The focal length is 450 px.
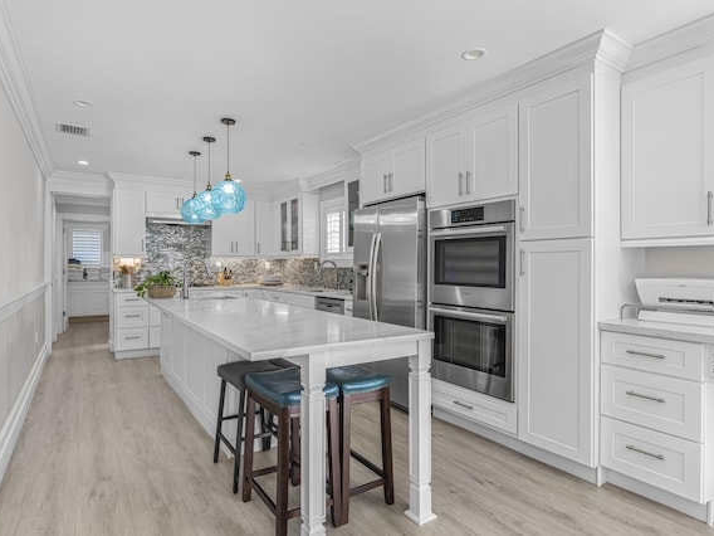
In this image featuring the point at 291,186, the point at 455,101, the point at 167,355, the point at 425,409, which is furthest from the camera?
the point at 291,186

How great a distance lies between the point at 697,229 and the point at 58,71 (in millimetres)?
3786

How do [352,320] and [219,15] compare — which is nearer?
[219,15]

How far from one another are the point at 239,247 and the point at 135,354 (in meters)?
2.10

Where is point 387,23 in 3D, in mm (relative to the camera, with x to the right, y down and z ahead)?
(156, -1249, 2299)

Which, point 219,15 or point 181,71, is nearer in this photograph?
point 219,15

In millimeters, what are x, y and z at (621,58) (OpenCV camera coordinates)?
(1496, -1184, 2585)

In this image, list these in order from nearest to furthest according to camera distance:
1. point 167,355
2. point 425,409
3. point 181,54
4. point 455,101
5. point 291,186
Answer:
point 425,409, point 181,54, point 455,101, point 167,355, point 291,186

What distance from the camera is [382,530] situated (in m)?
2.07

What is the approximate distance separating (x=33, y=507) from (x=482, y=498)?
2295mm

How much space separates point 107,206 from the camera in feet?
27.7

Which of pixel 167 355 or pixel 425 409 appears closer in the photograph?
pixel 425 409

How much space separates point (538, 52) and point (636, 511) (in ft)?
8.19

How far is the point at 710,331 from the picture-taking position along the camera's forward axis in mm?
2188

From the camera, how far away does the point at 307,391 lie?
6.00ft

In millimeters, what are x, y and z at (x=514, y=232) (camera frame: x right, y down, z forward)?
(1014, -231, 2923)

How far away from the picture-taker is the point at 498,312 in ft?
9.94

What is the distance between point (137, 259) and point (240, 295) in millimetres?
1605

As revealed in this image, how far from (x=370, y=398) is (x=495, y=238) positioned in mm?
1481

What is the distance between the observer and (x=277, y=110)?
3.51 m

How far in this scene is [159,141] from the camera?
429 centimetres

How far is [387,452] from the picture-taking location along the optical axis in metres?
2.25

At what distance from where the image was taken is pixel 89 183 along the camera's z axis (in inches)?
237
